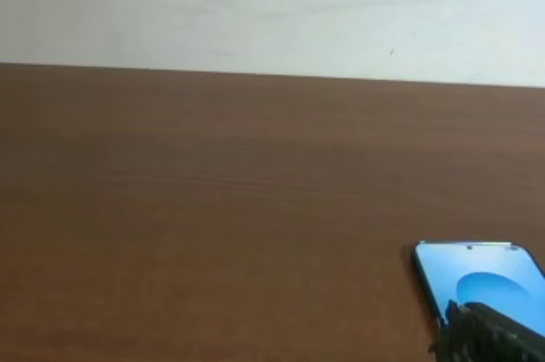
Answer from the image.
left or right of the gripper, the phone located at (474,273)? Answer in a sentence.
Relative to the end effector, the phone located at (474,273) falls on the right.
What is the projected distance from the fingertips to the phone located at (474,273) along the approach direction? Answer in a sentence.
Looking down the gripper's axis, the fingertips are behind the phone located at (474,273) by 18.8 cm.
